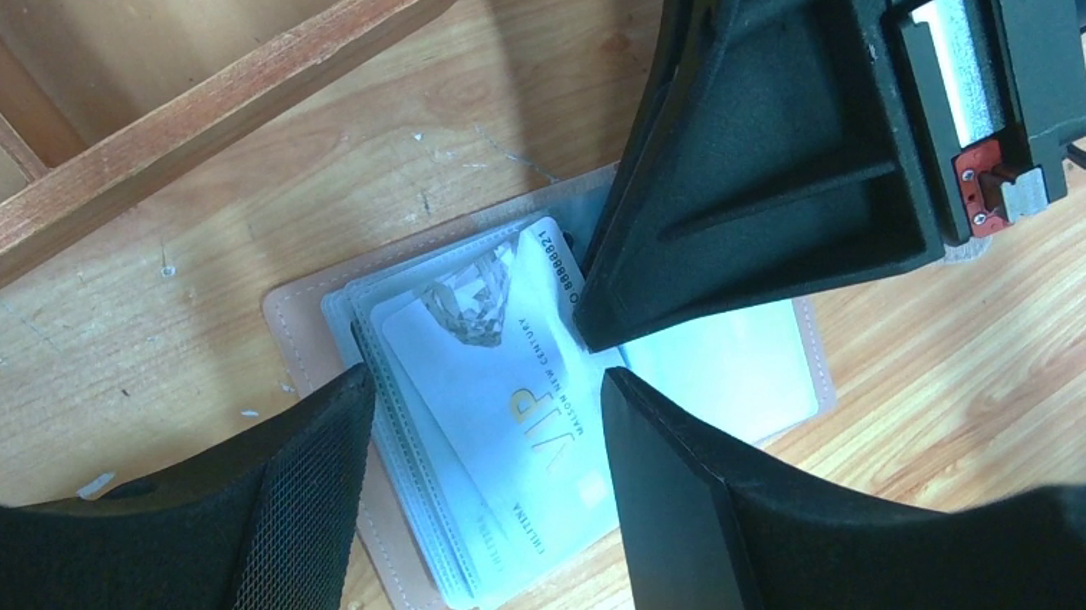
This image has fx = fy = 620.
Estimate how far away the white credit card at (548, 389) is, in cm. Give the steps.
Actual size ≈ 5.1 cm
Edges: (454, 448), (613, 350)
Size in the image = √((613 − 454)² + (448 − 350)²) = 187 px
Distance from the camera = focal length × actual size ÷ size in the image = 620 × 5.1 ÷ 187 = 16.9 cm
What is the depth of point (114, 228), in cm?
14.1
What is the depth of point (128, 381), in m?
0.15
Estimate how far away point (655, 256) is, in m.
0.14
